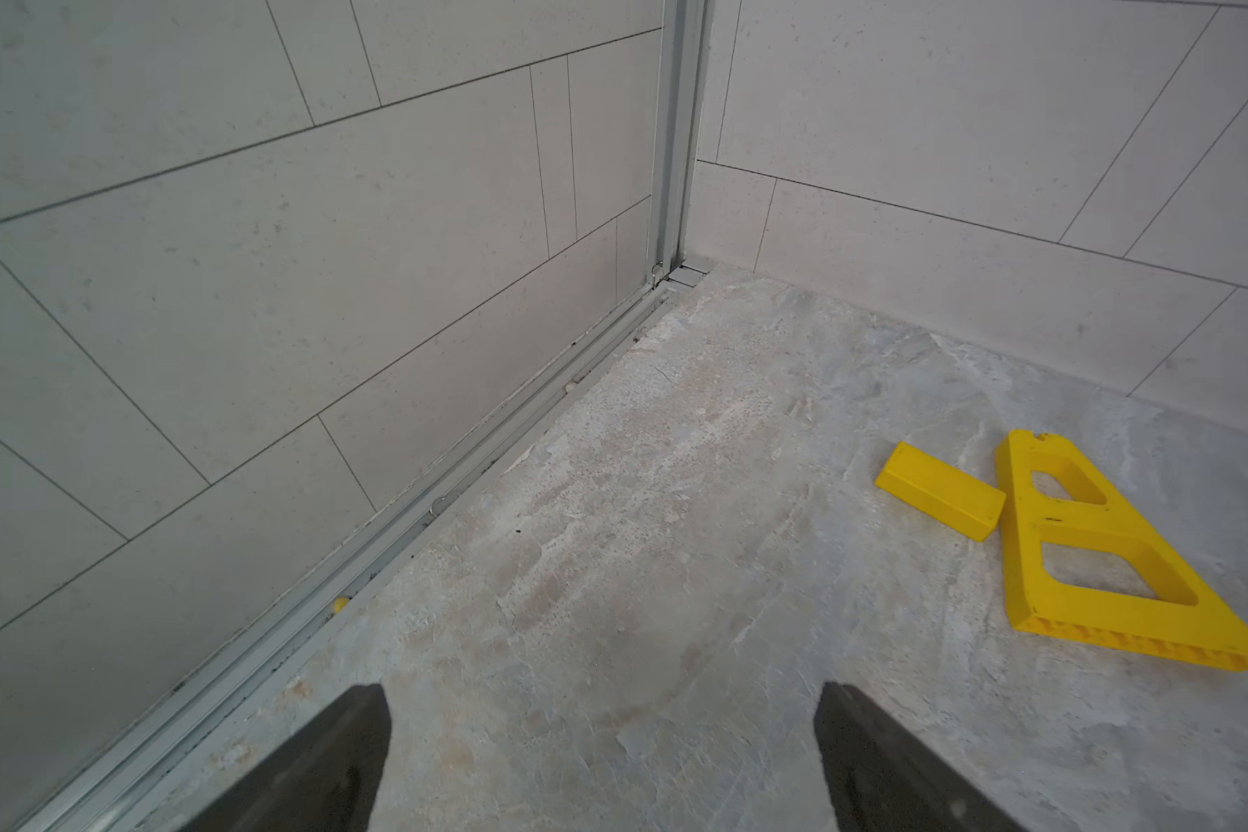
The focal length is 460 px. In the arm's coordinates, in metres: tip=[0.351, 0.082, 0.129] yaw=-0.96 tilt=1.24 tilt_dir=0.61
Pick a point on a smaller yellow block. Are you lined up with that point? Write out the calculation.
Smaller yellow block: at (916, 478)
Where the gripper would land if lowered straight down: (605, 807)
Gap right in the picture ≈ 0.180 m
Gap up in the picture ≈ 0.142 m
Picture right, in the arm's axes = (cos(yaw), sin(yaw)) = (cos(-0.96), sin(-0.96)) = (0.574, -0.819)
Picture up, in the arm's axes = (-sin(yaw), cos(yaw)) = (0.819, 0.574)
Move = gap right * picture right + gap up * picture up = 0.180 * (0.574, -0.819) + 0.142 * (0.819, 0.574) = (0.220, -0.066) m
Target = tip + move = (0.351, 0.082) + (0.220, -0.066) = (0.571, 0.016) m
Length of the move = sqrt(0.220^2 + (-0.066)^2) = 0.230 m
Lined up (within 0.02 m)? 0.230 >= 0.02, so no
